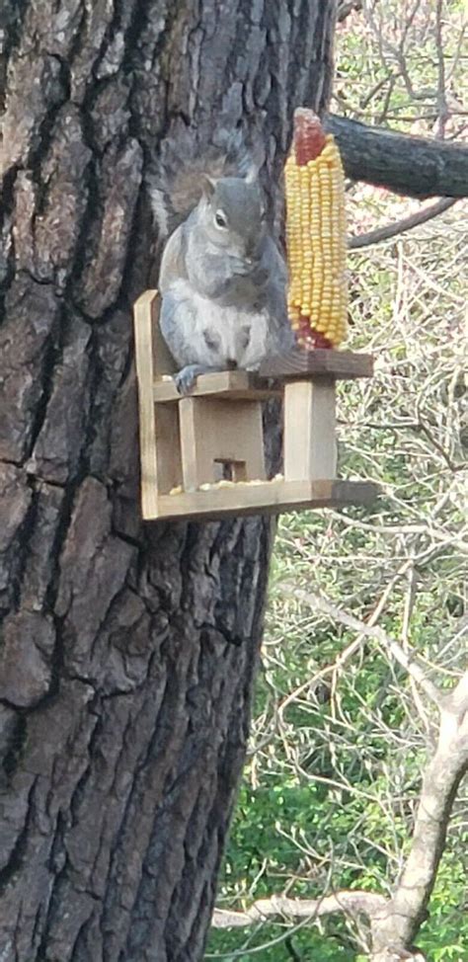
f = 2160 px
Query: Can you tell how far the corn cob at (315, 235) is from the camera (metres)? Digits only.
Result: 1.777
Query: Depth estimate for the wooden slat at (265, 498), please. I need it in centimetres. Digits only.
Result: 174.9
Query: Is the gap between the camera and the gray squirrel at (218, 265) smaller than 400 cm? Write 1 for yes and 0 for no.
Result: 1
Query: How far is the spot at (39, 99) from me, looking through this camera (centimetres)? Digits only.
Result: 184.5
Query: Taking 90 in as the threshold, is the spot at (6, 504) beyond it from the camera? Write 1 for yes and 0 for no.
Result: 0
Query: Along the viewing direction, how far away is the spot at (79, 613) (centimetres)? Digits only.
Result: 185.4
